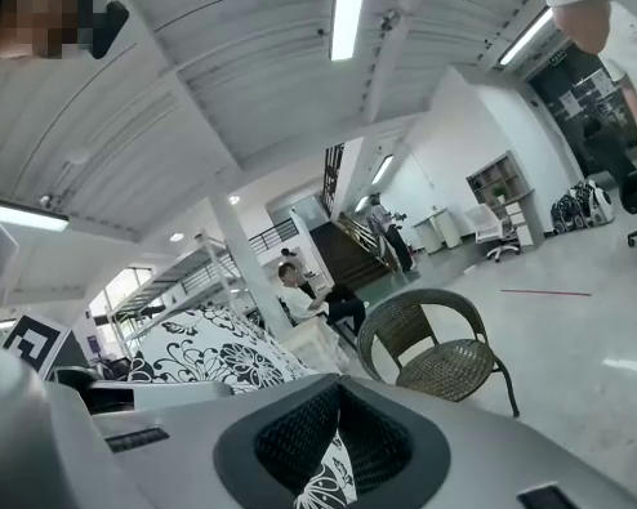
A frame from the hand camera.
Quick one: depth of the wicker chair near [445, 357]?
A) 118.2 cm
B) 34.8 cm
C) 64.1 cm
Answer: C)
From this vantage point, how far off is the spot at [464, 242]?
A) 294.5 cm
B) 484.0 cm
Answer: A)
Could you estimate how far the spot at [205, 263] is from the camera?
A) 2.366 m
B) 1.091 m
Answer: A)
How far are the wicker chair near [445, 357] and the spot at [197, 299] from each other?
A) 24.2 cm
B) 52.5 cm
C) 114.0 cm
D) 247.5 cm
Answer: D)
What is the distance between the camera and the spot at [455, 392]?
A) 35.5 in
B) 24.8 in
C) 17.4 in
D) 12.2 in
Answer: C)
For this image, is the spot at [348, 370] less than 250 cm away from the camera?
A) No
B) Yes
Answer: B)
